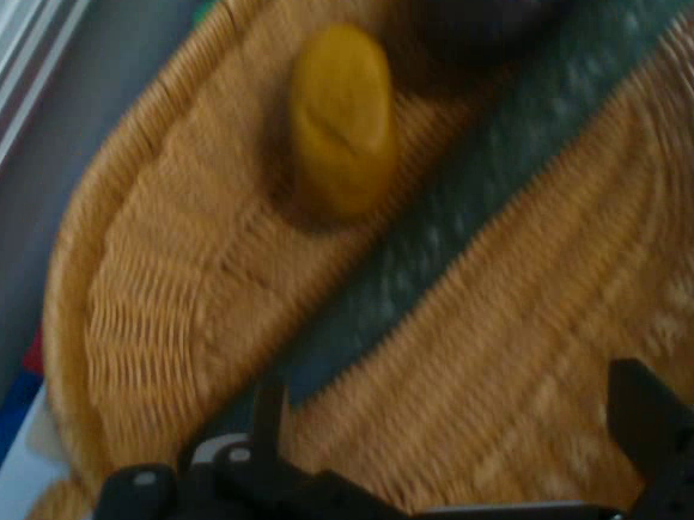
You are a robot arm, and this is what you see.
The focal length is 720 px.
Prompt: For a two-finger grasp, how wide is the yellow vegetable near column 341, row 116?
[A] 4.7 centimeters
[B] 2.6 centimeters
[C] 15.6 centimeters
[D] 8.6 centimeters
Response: [A]

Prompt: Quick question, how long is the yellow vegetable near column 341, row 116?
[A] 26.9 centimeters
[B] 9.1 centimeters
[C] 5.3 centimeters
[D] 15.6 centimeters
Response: [B]

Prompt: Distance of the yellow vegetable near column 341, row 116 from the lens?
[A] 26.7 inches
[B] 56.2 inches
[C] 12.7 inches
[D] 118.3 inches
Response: [C]

